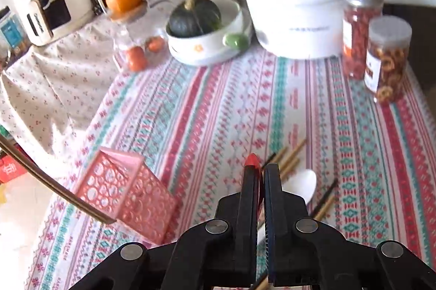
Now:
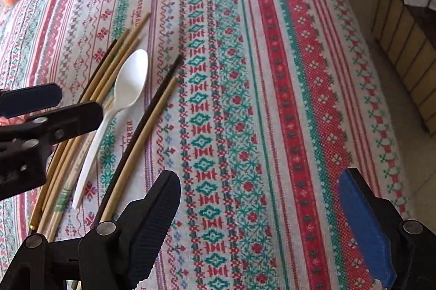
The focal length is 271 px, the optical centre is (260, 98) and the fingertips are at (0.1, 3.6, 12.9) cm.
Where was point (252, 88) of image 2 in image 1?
[388, 211]
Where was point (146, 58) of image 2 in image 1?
[315, 178]
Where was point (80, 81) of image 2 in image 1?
[236, 178]
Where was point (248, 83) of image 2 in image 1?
[386, 207]
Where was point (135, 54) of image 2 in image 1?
[305, 172]
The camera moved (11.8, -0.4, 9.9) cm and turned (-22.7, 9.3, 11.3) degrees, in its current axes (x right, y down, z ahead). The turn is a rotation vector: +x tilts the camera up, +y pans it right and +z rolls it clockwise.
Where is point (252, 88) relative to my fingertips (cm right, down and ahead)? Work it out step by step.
Same point in image 1: (388, 211)
Lens distortion: too large to triangulate
Estimated depth ≈ 21.3 cm
Right of the camera = (x - centre x) * depth / focal length = (252 - 260) * 21.3 / 271 = -0.6 cm
Down from the camera = (y - centre y) * depth / focal length = (88 - 98) * 21.3 / 271 = -0.8 cm
From the fingertips = (right, down, depth) - fingertips = (-0.6, -0.8, 21.3) - (0.1, 3.6, 12.9) = (-0.7, -4.4, 8.4) cm
Between the fingers? no
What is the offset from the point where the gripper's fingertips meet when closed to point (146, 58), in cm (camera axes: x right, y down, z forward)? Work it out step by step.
Same point in image 1: (315, 178)
Lens distortion: too large to triangulate
Estimated depth ≈ 22.0 cm
Right of the camera ≈ -9.9 cm
Down from the camera ≈ -3.5 cm
From the fingertips = (right, down, depth) - fingertips = (-9.9, -3.5, 22.0) - (0.1, 3.6, 12.9) = (-10.0, -7.1, 9.1) cm
Between the fingers? no
